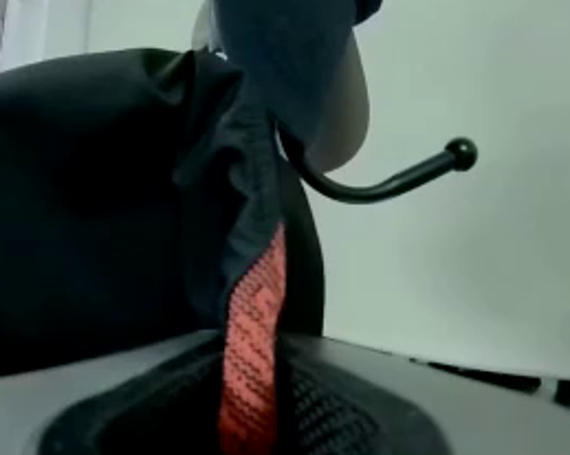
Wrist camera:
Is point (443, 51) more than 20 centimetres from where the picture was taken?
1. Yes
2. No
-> 1
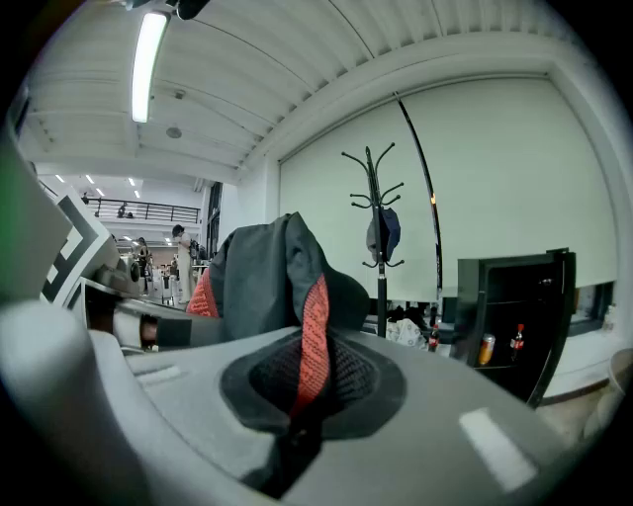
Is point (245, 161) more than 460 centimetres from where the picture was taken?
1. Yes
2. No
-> 2
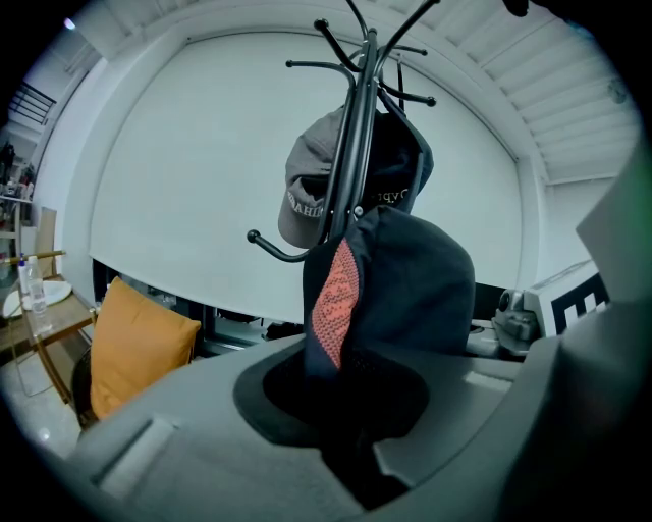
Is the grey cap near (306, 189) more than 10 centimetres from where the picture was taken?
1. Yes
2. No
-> 1
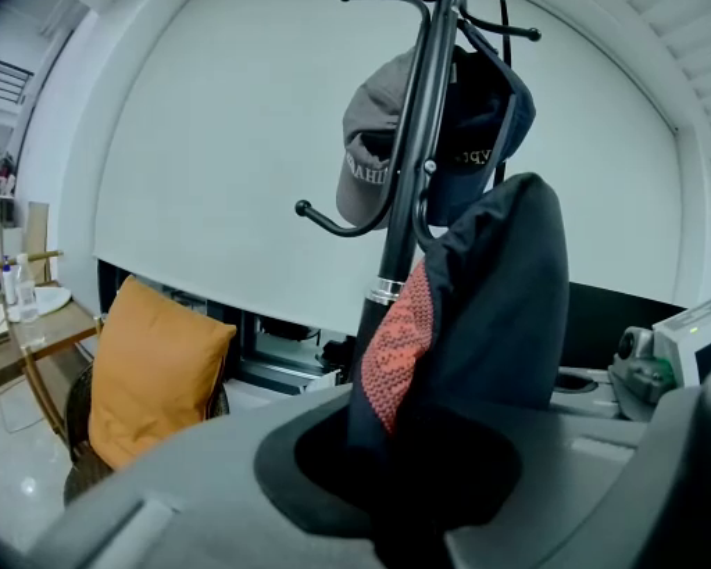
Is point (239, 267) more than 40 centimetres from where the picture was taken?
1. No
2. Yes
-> 2
